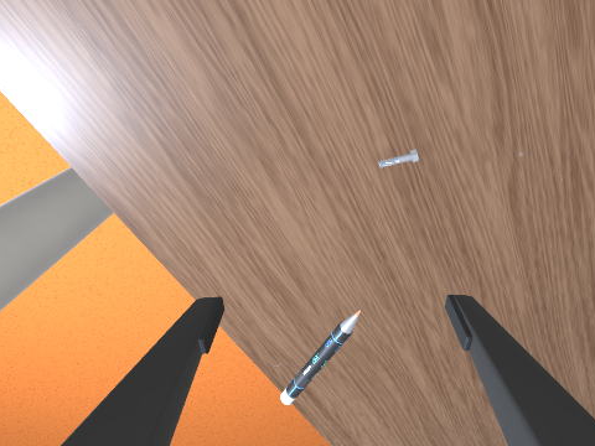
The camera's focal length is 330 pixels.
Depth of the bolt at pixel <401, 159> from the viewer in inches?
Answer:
about 6.8 inches
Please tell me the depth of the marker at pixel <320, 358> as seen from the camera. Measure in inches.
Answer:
about 9.8 inches
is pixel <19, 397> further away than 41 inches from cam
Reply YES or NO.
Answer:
YES
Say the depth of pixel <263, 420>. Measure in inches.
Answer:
about 76.9 inches
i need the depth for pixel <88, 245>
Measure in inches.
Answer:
about 55.1 inches
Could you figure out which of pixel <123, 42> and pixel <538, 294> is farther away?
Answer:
pixel <538, 294>
